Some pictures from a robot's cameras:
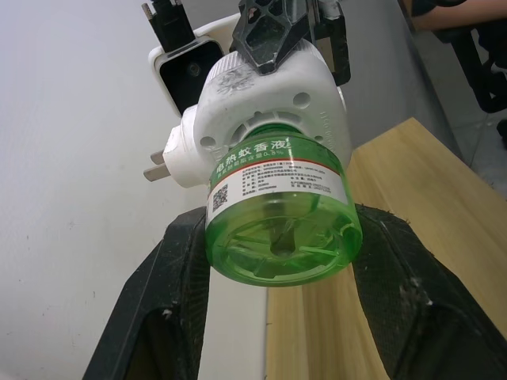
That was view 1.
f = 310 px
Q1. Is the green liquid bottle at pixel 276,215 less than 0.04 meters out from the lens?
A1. No.

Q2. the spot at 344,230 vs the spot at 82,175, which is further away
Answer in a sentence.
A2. Of the spot at 344,230 and the spot at 82,175, the more distant from the viewpoint is the spot at 82,175.

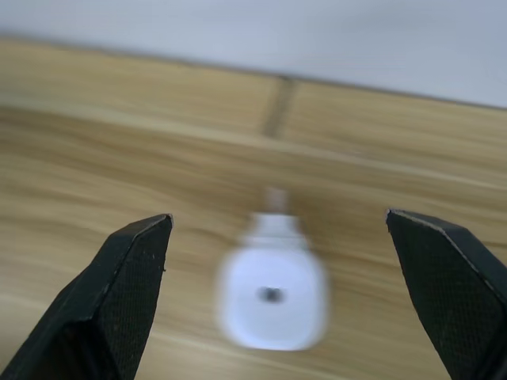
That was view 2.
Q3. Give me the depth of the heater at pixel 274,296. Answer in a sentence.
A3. The distance between the lens and the heater at pixel 274,296 is 0.166 meters.

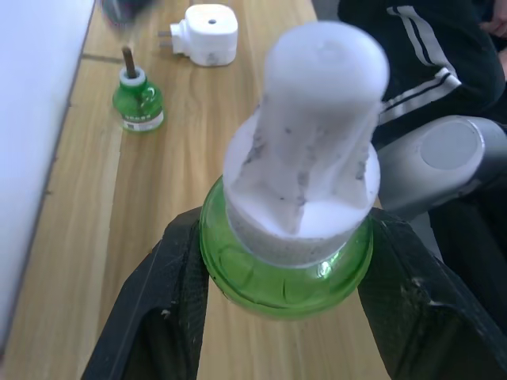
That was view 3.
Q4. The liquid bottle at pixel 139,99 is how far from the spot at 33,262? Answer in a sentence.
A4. The estimated distance from the liquid bottle at pixel 139,99 to the spot at 33,262 is 0.147 meters.

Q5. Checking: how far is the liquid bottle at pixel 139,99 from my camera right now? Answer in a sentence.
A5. From the viewpoint of this photo, the liquid bottle at pixel 139,99 is 0.262 meters away.

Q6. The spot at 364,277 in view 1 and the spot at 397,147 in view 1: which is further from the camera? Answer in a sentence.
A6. Of the spot at 364,277 in view 1 and the spot at 397,147 in view 1, the camera is farther from the spot at 397,147 in view 1.

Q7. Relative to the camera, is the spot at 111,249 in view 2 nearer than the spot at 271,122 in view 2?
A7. Yes.

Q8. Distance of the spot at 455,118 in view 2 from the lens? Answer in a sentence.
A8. Along the camera's viewing axis, the spot at 455,118 in view 2 is 0.211 meters out.

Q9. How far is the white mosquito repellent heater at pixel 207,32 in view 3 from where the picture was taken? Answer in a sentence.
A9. The white mosquito repellent heater at pixel 207,32 in view 3 appears at a camera distance of 0.310 meters.

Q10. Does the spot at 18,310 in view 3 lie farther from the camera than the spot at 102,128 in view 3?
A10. No.

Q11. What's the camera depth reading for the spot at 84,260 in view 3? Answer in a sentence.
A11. The distance from the camera to the spot at 84,260 in view 3 comes out to 0.226 meters.

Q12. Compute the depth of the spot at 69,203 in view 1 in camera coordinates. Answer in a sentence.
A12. The distance from the camera to the spot at 69,203 in view 1 is 0.241 meters.

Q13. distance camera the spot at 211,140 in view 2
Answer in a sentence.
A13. The depth of the spot at 211,140 in view 2 is 0.231 meters.

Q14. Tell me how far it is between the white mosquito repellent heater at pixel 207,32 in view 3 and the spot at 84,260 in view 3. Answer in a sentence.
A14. The vector from the white mosquito repellent heater at pixel 207,32 in view 3 to the spot at 84,260 in view 3 has a length of 0.238 meters.

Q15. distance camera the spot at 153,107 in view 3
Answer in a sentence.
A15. From where the picture was taken, the spot at 153,107 in view 3 is about 0.273 meters away.

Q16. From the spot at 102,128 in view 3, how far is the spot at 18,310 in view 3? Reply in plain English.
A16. Straight-line distance, the spot at 102,128 in view 3 to the spot at 18,310 in view 3: 0.162 meters.

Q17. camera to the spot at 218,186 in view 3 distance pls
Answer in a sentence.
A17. From where the picture was taken, the spot at 218,186 in view 3 is about 0.074 meters away.

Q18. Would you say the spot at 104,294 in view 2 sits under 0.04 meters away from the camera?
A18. No.

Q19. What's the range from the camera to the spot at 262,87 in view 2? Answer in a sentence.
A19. The distance from the camera to the spot at 262,87 in view 2 comes out to 0.230 meters.

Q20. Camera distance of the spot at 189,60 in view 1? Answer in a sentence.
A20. The distance from the camera to the spot at 189,60 in view 1 is 0.175 meters.

